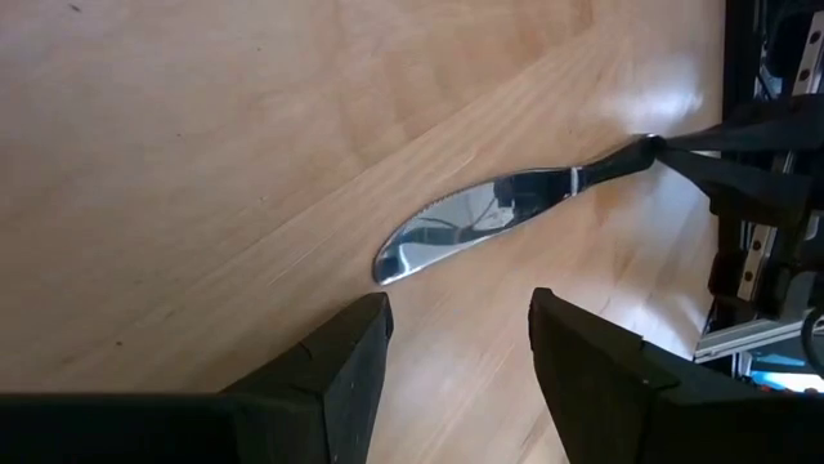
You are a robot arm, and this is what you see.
Question: Tell the distance of the fingers tips to the knife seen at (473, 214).
A. 0.019 m
B. 0.030 m
Answer: B

Question: Tell the distance of the fingers tips to the handle.
A. 0.221 m
B. 0.101 m
C. 0.150 m
D. 0.068 m
Answer: C

